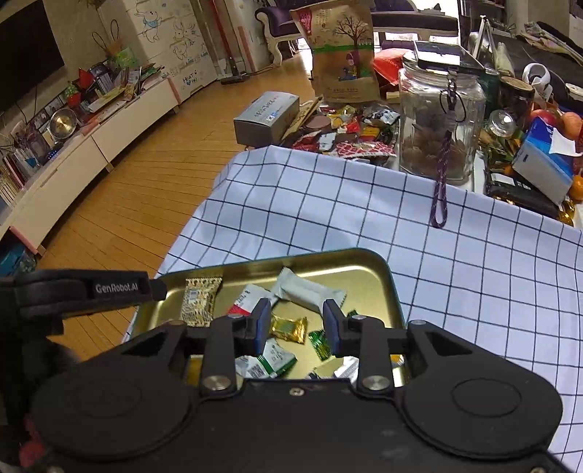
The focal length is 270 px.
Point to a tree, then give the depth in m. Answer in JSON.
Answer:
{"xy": [353, 29], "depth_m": 0.409}

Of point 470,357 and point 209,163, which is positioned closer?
point 470,357

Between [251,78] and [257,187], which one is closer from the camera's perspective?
[257,187]

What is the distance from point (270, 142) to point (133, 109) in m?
1.582

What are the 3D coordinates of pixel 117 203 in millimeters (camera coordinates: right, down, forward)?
(-900, -176, 1129)

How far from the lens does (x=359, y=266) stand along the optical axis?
12.27 inches

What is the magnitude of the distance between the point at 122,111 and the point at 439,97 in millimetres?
1818

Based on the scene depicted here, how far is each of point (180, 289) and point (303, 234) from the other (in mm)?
183

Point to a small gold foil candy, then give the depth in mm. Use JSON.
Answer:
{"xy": [290, 328], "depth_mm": 272}

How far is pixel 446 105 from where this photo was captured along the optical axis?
25.0 centimetres

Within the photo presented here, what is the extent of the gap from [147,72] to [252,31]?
0.956 m

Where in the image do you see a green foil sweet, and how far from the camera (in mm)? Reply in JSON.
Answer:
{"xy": [319, 342], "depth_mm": 262}

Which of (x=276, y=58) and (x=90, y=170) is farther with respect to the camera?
(x=276, y=58)

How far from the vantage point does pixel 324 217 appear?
0.339 m

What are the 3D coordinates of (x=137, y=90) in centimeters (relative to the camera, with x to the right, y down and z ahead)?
(-110.6, -102.2, 141.7)

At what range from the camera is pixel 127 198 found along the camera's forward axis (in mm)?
1133

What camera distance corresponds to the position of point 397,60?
50.4 centimetres

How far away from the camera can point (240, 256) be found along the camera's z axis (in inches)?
14.20

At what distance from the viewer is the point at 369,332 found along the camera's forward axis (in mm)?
82

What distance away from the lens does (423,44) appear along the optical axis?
281mm

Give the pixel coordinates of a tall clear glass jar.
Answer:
(437, 120)
